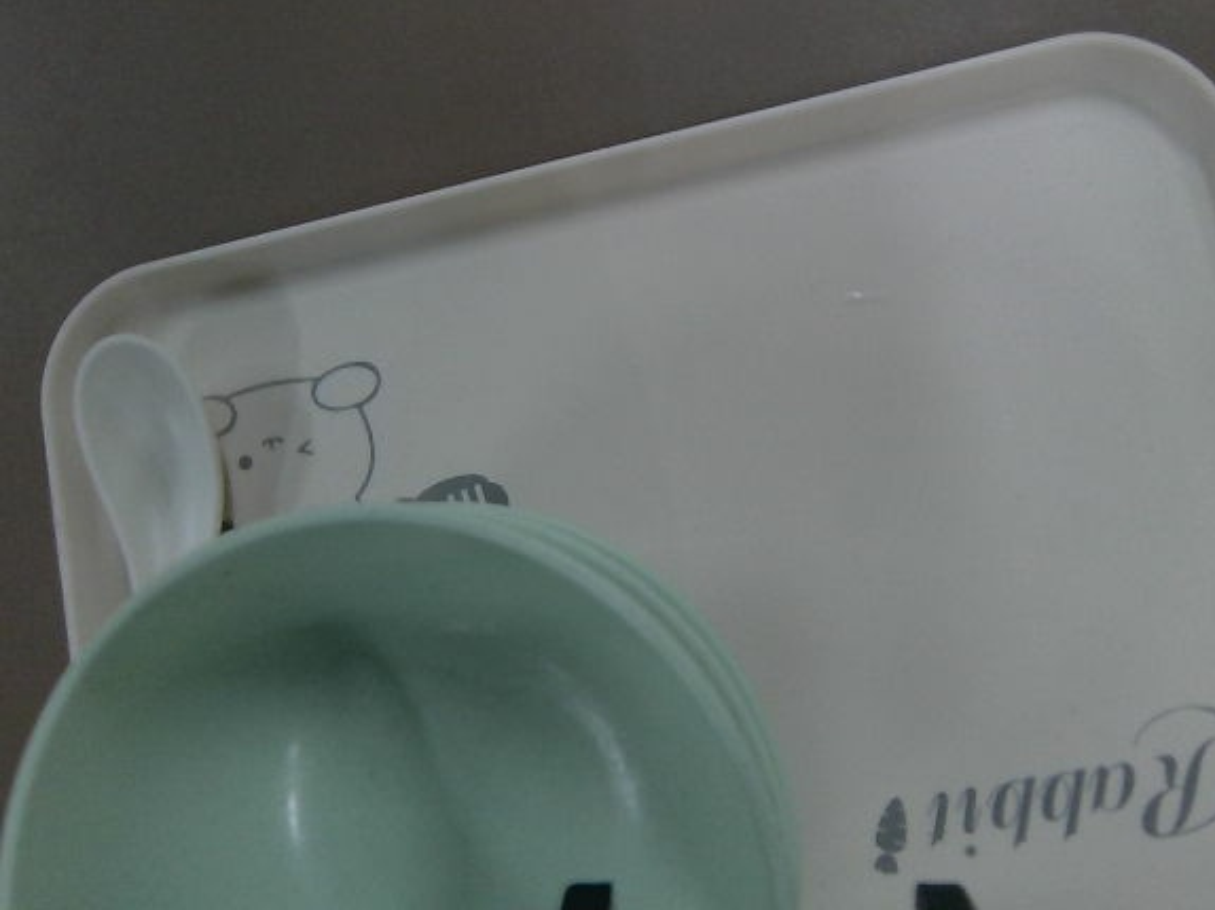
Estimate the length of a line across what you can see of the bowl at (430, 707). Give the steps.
Real size ≈ 14.4 cm
Edges: (47, 706), (756, 706)
Size in pixels = 756 - 47 = 709 px
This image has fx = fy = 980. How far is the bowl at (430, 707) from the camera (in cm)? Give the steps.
Distance from the camera = focal length × real size / size in pixels = 980 × 14.4 / 709 = 19.9 cm
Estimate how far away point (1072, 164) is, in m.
0.239
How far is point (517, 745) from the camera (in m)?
0.216
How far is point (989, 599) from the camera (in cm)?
23.2
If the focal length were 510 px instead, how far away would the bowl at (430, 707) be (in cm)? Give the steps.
Distance from the camera = focal length × real size / size in pixels = 510 × 14.4 / 709 = 10.4 cm
